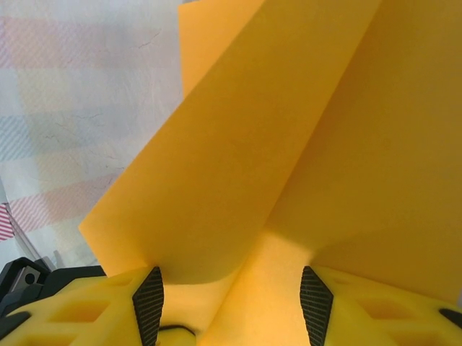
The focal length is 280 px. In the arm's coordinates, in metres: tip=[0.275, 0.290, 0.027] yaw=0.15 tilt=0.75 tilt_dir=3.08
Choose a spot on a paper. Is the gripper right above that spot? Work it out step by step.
Paper: pixel (289, 130)
Going straight down, the gripper lands at: (251, 266)
Offset right in the picture ≈ 0.014 m
Offset up in the picture ≈ 0.050 m
Picture right, in the arm's axes = (cos(yaw), sin(yaw)) = (cos(0.15), sin(0.15)) = (0.989, 0.149)
Picture up, in the arm's axes = (-sin(yaw), cos(yaw)) = (-0.149, 0.989)
Move = offset right * picture right + offset up * picture up = 0.014 * (0.989, 0.149) + 0.050 * (-0.149, 0.989) = (0.006, 0.052) m
Target = tip + move = (0.275, 0.290) + (0.006, 0.052) = (0.281, 0.342) m
Length of the move = sqrt(0.006^2 + 0.052^2) = 0.052 m
Lined up (within 0.02 m)? 0.052 >= 0.02, so no
